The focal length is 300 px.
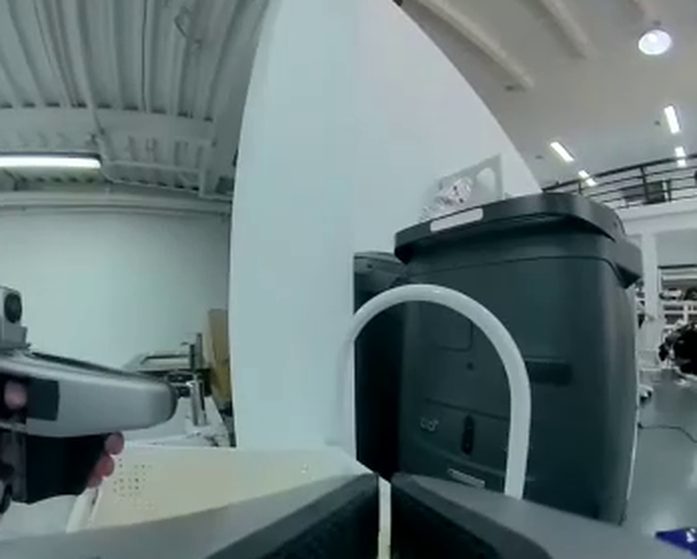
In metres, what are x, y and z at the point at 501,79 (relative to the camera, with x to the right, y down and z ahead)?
(2.755, -3.952, 4.959)

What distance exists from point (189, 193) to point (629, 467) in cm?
458.1

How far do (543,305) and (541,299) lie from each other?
0.012m

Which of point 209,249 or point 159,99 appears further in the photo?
point 209,249

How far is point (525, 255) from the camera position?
1.696 ft

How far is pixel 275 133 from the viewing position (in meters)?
0.629

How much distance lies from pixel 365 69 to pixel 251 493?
2437 millimetres

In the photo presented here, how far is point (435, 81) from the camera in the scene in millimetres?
2392

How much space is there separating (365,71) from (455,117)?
3.091 feet

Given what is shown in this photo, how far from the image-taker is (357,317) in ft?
1.012

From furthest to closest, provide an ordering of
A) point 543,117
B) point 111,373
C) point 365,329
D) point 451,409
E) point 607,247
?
point 543,117
point 365,329
point 451,409
point 607,247
point 111,373

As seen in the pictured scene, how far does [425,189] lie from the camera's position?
2154mm

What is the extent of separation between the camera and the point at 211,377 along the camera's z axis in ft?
5.239

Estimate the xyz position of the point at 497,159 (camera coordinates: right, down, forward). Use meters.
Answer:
(0.964, -0.833, 1.847)

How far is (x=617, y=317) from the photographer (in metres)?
0.423

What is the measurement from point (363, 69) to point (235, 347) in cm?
211.6

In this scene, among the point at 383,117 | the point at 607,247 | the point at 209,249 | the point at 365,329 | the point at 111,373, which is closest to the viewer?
the point at 111,373

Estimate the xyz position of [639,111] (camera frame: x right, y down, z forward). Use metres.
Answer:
(4.467, -2.966, 3.345)

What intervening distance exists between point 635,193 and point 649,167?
50.2 centimetres

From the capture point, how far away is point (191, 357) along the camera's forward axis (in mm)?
1928

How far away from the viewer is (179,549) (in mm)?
42

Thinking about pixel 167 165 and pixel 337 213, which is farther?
pixel 167 165
